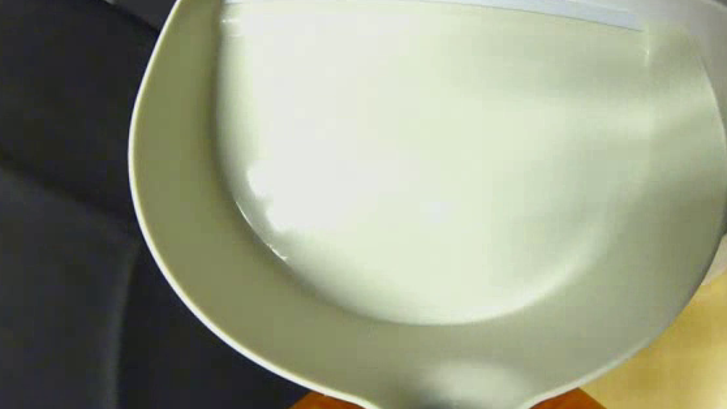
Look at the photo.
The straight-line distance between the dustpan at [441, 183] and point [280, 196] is 55 millimeters.
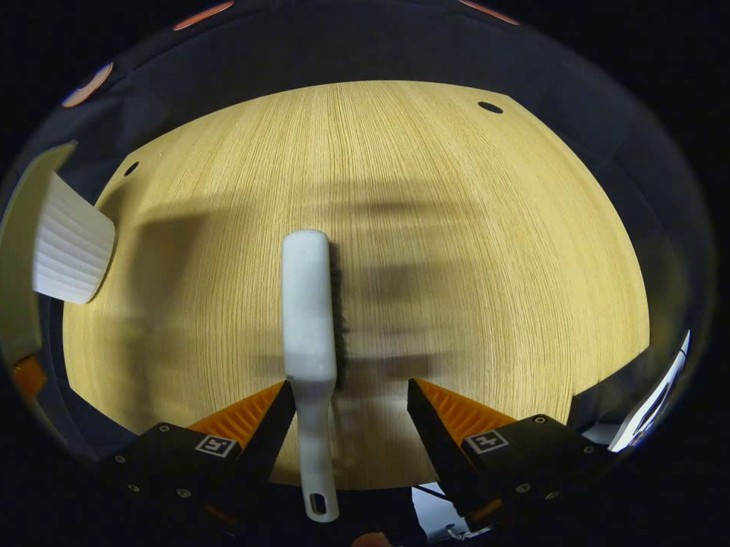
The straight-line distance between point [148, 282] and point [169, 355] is 113 millimeters.
